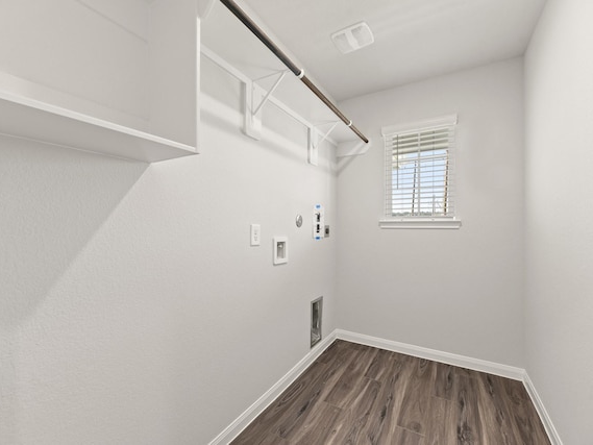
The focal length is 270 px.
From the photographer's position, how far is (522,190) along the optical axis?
209 centimetres

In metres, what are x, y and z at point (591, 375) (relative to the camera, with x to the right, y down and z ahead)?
(1.22, 0.63, 1.12)

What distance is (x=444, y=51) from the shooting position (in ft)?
6.74

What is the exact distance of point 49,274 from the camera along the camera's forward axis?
0.79 meters

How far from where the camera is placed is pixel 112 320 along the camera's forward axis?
3.11 ft

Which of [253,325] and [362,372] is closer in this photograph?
[253,325]

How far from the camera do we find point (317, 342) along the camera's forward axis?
2473 mm

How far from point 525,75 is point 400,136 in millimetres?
947

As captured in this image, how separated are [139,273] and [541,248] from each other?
89.0 inches

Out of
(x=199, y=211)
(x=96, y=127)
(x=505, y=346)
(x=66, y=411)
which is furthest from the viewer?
(x=505, y=346)

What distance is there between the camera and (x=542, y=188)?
1.70m

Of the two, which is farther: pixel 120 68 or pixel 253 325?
pixel 253 325

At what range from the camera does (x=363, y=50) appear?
202 centimetres

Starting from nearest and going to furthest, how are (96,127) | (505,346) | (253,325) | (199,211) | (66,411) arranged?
(96,127), (66,411), (199,211), (253,325), (505,346)

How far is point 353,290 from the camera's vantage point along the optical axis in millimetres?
2760

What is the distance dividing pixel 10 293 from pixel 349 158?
2611 mm

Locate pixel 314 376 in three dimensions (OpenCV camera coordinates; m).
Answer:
(0.14, 1.23, 2.13)

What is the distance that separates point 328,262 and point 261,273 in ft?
3.67

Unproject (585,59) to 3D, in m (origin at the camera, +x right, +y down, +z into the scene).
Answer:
(1.26, -0.71, 1.19)

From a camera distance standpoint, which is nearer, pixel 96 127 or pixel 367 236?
pixel 96 127

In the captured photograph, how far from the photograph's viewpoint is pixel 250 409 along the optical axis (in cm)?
163

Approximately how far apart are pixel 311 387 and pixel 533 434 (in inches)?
52.3

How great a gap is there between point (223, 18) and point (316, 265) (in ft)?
6.17
